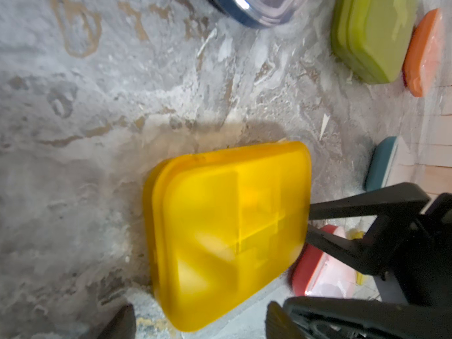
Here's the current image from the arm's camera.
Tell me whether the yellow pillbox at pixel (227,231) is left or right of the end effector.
right

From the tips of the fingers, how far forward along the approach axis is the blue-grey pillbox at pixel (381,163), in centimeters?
~16.3 cm

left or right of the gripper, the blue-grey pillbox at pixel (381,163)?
right

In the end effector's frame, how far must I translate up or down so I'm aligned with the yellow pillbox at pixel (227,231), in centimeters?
3.2 cm up

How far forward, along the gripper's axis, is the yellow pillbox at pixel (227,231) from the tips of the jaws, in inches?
~0.4 in

